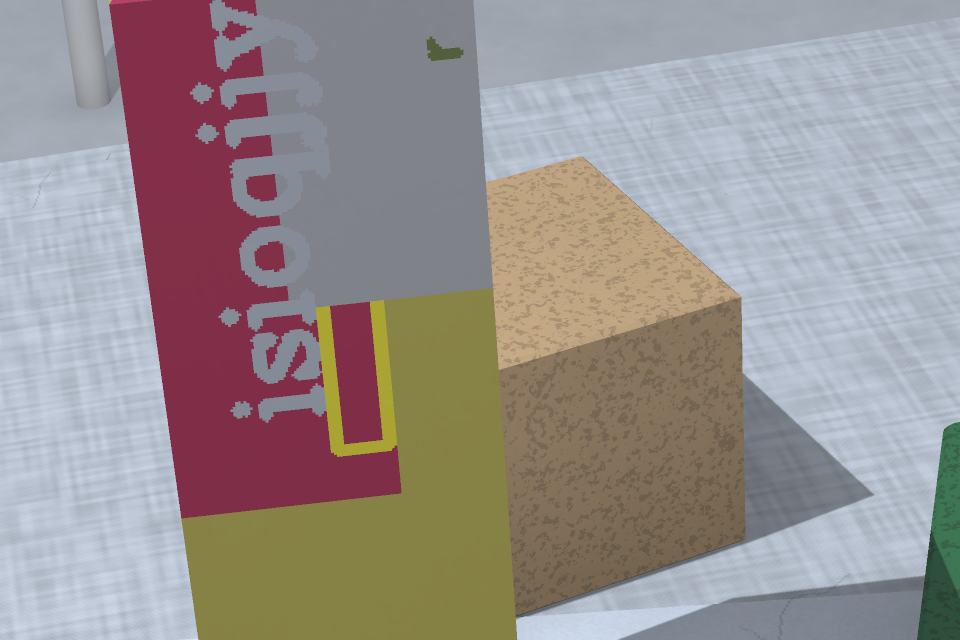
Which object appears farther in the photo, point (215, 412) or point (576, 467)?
point (576, 467)

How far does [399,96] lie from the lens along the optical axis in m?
0.32

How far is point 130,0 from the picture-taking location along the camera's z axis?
0.31 meters

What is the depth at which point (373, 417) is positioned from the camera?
34.4 cm

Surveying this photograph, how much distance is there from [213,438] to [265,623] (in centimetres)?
2.8

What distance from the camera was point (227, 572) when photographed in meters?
0.35

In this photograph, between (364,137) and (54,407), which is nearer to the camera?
(364,137)

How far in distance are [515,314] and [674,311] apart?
0.092 feet

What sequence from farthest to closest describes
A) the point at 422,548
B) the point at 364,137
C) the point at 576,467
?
1. the point at 576,467
2. the point at 422,548
3. the point at 364,137

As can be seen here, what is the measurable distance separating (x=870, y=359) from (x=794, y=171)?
0.274 feet

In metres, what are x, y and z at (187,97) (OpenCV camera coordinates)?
(-0.033, -0.025, 0.319)

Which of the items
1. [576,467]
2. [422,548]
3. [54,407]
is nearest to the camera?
[422,548]

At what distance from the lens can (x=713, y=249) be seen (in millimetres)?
631

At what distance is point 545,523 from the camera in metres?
0.51

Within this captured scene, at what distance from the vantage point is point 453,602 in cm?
35.9

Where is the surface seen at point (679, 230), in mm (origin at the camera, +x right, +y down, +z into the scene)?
(45, -20, 639)

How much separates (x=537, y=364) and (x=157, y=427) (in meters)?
0.12

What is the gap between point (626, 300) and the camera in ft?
1.67

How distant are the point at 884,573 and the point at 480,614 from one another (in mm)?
181

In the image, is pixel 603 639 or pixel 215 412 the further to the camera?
pixel 603 639

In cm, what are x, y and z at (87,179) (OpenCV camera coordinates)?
(-9.3, -3.3, 67.8)

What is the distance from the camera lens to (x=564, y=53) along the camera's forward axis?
93.02 inches

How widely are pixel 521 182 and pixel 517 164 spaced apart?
0.12m
